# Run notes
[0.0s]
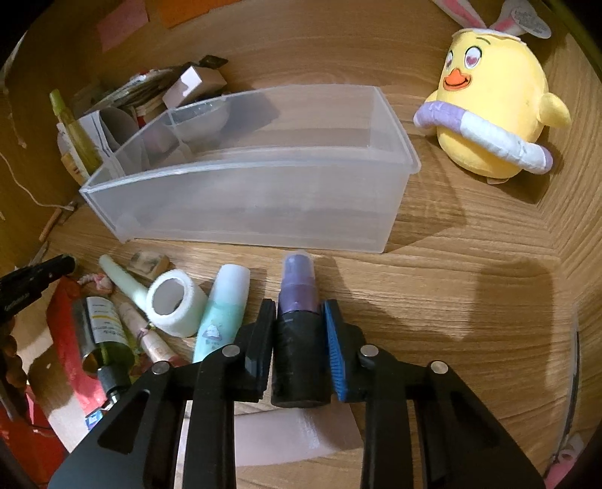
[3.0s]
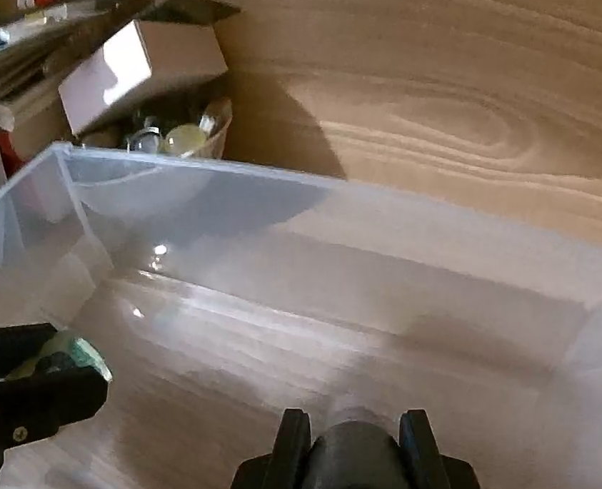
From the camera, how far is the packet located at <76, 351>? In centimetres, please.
About 13.3 centimeters
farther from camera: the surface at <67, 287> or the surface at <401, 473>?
The surface at <67, 287>
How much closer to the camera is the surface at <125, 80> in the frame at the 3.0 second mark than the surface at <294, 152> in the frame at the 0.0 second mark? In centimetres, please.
4.5 centimeters
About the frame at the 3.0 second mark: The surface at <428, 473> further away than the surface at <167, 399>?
No
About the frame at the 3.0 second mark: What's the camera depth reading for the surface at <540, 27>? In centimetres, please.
About 17.4 centimeters
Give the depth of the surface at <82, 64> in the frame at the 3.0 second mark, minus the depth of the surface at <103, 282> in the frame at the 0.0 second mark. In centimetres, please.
5.5 centimeters
